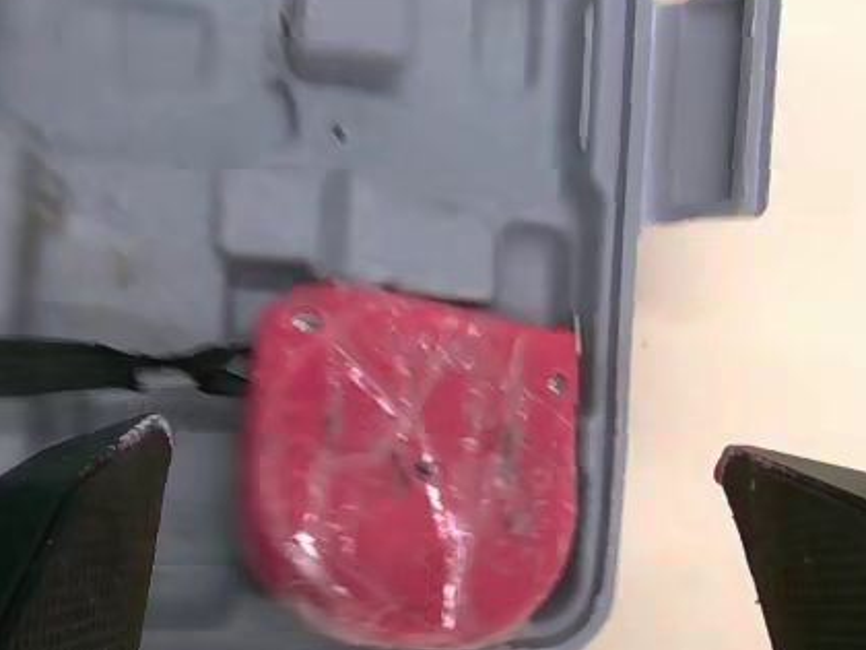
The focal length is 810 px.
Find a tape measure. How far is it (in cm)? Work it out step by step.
Location: (413, 494)
Edge pixels: (388, 649), (430, 299)
Span in the image = sqrt((430 - 388)**2 + (649 - 299)**2) = 353 px
Actual span ~ 5.7 cm
Distance from the camera = focal length * actual span / span in the image = 810 * 5.7 / 353 = 13.1 cm
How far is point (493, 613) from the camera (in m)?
0.131
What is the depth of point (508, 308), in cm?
15.0
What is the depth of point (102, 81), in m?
0.127
